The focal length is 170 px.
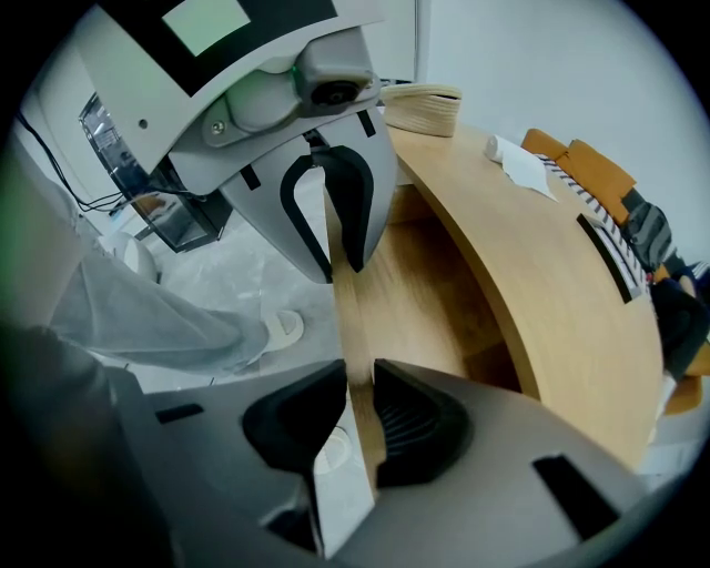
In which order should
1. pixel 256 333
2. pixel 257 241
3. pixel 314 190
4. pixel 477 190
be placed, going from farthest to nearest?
pixel 314 190
pixel 257 241
pixel 256 333
pixel 477 190

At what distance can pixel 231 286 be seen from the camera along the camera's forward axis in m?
0.637

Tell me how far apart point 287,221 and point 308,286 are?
0.554 meters

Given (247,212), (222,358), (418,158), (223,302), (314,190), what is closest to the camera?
(247,212)

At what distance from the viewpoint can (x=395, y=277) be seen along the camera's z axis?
0.215 meters

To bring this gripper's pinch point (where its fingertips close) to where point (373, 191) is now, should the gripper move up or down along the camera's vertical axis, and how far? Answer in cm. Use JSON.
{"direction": "up", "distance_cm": 10.9}

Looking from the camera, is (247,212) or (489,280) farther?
(489,280)

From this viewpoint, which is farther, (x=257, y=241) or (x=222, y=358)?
(x=257, y=241)

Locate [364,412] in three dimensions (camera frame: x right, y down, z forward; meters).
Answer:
(0.003, 0.091, 0.098)

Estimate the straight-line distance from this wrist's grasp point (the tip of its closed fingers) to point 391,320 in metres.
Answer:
0.094

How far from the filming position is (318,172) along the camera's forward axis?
1.096m

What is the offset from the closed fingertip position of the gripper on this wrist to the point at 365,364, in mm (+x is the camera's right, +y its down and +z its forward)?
(10, 6, 4)

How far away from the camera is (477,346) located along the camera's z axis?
0.164 metres

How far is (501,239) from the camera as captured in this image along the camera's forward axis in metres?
0.115

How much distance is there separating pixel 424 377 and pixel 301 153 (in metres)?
0.129

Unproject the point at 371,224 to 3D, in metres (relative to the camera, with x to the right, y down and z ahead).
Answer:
(0.007, -0.039, 0.113)

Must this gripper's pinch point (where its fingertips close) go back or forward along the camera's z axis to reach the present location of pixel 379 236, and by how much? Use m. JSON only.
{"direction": "forward", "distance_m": 0.021}

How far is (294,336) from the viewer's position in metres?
0.498

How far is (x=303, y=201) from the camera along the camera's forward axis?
90.3cm

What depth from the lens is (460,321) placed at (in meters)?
0.182

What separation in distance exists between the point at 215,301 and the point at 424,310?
2.727ft

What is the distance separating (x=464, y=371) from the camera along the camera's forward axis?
0.509 feet

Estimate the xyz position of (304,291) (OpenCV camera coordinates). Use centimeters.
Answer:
(-20.9, 4.2, 60.6)

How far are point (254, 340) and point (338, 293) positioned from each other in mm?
434

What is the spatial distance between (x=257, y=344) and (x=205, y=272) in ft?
2.029

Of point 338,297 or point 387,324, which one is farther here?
point 387,324
